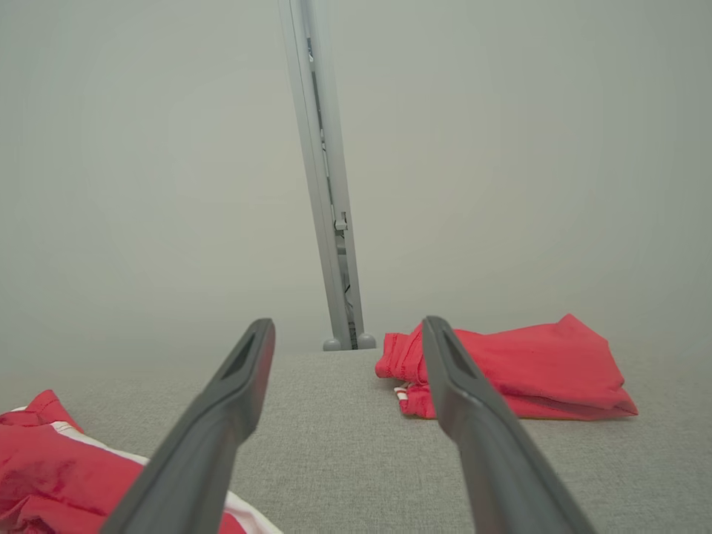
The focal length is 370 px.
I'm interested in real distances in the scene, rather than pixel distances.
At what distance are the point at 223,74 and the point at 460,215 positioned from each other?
48.2cm

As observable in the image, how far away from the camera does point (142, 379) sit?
1.477ft

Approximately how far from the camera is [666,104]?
61.3 cm

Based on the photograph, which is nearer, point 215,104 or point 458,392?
point 458,392

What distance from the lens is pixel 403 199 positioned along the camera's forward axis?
2.266 feet

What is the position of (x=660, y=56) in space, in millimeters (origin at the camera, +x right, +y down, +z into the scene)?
(479, -331, 595)

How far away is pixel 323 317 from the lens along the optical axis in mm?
759

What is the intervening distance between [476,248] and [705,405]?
17.06 inches

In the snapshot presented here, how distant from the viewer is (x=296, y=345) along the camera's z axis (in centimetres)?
77.8

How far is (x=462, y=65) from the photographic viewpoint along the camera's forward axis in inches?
24.48

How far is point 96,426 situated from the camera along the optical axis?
349 mm

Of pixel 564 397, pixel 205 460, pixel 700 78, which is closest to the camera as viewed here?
pixel 205 460

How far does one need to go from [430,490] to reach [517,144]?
23.21 inches

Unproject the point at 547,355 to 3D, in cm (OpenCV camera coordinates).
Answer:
(17.6, 8.2, 33.5)

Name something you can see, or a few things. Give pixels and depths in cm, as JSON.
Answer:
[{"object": "garment", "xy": [39, 459], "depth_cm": 21.7}]

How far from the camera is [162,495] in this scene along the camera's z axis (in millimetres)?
53

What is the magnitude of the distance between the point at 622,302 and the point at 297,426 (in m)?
0.699

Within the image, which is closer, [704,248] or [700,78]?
[700,78]
